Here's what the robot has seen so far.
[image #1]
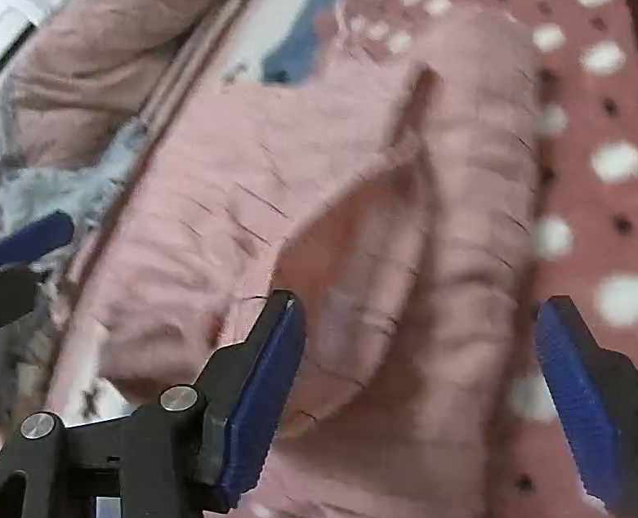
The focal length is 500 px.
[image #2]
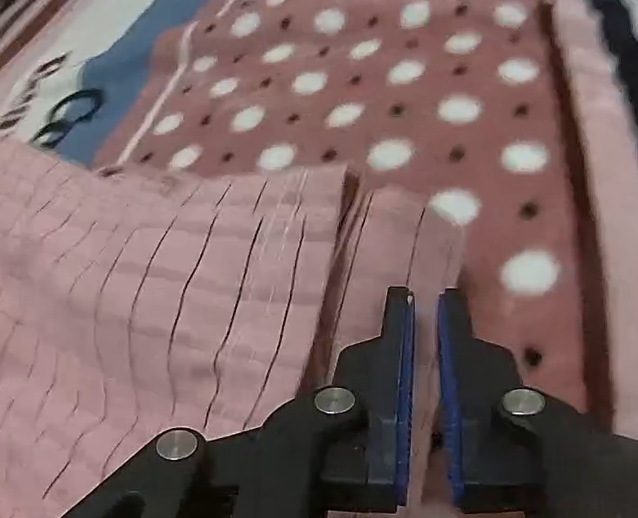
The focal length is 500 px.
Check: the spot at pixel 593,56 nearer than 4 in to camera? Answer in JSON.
{"value": false}
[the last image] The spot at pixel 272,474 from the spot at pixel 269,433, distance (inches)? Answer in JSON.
{"value_in": 0.4}
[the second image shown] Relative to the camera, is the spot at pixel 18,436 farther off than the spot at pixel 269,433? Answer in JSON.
{"value": true}
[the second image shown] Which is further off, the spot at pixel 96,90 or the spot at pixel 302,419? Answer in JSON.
{"value": "spot at pixel 96,90"}
